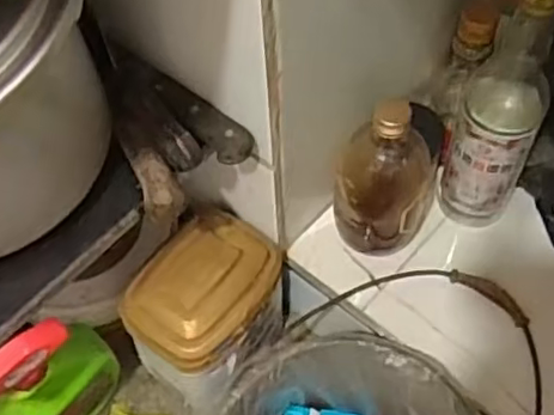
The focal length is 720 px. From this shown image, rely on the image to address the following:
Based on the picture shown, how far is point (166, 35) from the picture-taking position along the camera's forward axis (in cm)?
56.9

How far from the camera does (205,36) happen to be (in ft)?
1.70

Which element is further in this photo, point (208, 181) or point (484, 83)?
point (208, 181)

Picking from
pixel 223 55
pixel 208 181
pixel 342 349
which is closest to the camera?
pixel 223 55

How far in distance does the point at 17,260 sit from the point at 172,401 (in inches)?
11.27

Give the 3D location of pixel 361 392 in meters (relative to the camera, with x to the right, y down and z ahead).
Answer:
(0.079, 0.173, 0.675)

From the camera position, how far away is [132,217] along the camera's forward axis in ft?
1.86

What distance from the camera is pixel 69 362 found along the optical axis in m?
0.61

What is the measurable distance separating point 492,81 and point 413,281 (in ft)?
0.67

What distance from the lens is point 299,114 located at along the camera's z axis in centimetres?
75.7

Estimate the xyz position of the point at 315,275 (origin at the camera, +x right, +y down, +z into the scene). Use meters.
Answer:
(0.037, 0.067, 0.707)

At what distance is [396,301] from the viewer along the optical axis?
692mm

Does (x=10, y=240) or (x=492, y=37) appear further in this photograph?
(x=492, y=37)

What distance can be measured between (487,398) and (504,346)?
51mm

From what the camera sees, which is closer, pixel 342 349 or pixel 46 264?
pixel 46 264

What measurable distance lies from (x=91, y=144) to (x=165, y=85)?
0.11m

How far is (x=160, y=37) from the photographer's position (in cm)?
57.5

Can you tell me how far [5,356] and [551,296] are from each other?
0.51m

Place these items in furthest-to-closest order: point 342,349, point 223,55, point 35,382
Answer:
point 342,349, point 35,382, point 223,55

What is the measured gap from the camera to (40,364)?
1.828ft

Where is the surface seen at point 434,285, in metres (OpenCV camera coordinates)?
(0.150, 0.074, 0.690)

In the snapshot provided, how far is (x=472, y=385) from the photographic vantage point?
0.64m

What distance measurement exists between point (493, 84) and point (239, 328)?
1.001 ft
